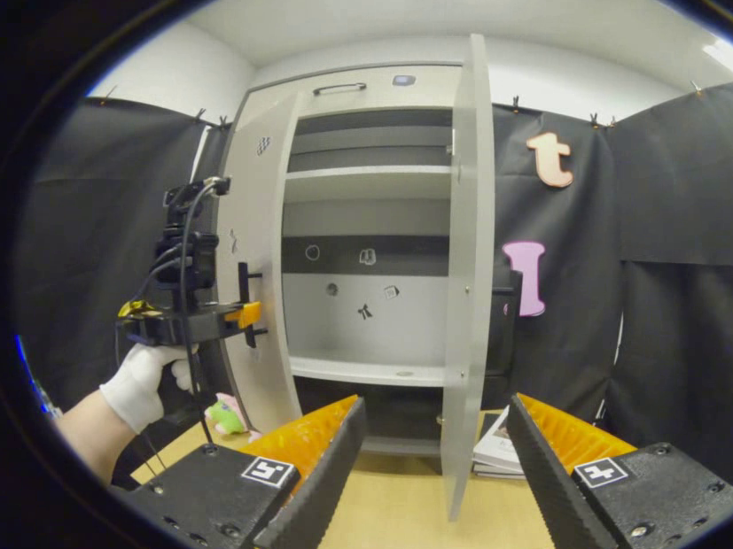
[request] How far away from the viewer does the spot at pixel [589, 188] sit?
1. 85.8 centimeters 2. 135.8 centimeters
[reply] 1. 85.8 centimeters
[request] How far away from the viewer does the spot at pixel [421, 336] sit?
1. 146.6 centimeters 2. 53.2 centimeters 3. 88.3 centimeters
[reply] 3. 88.3 centimeters
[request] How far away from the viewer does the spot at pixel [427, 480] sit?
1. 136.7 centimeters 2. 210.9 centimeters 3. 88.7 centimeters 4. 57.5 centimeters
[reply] 4. 57.5 centimeters
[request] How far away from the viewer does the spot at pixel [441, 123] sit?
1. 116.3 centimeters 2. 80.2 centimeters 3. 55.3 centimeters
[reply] 3. 55.3 centimeters
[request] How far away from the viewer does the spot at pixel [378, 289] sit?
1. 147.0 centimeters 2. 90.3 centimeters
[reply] 2. 90.3 centimeters
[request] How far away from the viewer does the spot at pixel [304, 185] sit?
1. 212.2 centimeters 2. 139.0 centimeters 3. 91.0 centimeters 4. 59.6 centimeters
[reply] 4. 59.6 centimeters
